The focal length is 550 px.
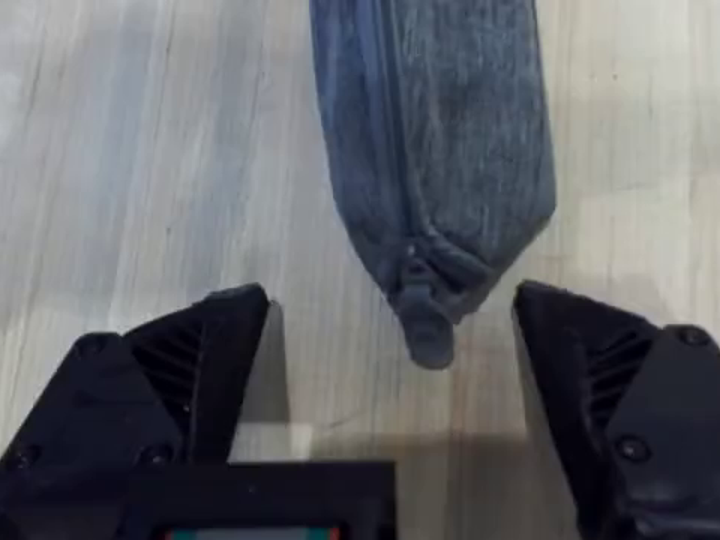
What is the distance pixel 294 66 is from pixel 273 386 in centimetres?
13.9

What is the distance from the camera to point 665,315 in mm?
208

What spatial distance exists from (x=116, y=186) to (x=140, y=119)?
0.107 ft

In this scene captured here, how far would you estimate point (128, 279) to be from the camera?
0.239 m

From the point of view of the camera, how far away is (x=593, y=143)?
0.222 metres

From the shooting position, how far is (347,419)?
0.218m

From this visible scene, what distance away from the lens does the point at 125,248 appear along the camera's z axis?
242 millimetres

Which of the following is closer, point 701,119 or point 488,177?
point 488,177

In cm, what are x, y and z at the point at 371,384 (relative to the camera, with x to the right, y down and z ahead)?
(0.5, 4.6, 21.9)

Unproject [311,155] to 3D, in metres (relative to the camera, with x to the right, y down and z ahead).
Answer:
(-0.021, -0.050, 0.238)

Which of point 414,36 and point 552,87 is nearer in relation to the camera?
point 414,36

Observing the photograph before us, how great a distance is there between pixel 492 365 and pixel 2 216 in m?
0.223

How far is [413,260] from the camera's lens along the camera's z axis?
16.9 centimetres

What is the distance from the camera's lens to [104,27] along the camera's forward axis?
0.261m

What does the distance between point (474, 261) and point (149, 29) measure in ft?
0.631

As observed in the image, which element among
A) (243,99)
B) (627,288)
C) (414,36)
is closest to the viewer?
(414,36)

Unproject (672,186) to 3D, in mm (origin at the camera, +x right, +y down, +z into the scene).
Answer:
(126, -34, 215)

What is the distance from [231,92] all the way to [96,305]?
0.109 meters

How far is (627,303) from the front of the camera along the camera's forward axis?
0.691 feet

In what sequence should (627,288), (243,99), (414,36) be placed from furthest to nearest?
(243,99)
(627,288)
(414,36)

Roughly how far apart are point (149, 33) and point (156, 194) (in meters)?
0.078

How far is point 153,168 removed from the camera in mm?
246

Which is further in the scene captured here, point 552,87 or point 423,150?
point 552,87
